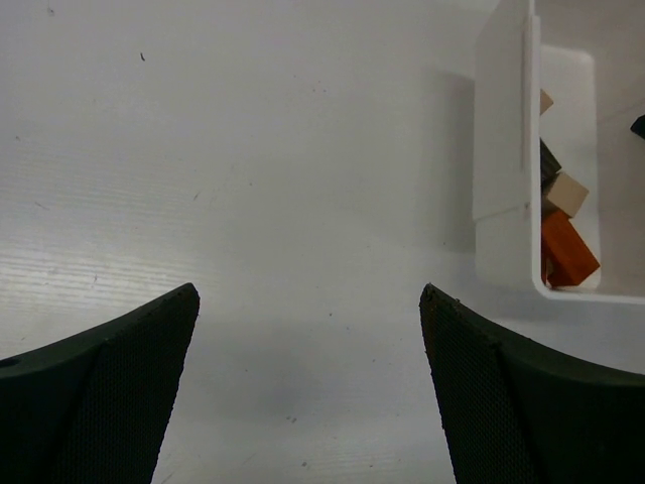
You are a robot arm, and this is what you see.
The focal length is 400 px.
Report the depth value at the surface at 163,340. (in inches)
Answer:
4.7 inches.
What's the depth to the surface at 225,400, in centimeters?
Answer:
32.8 centimeters.
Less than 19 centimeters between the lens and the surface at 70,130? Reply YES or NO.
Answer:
NO.
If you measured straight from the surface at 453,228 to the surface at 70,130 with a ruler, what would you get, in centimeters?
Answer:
37.8 centimeters.
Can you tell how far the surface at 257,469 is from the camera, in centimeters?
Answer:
32.8 centimeters.
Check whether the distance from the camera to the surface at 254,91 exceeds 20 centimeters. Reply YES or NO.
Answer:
YES.
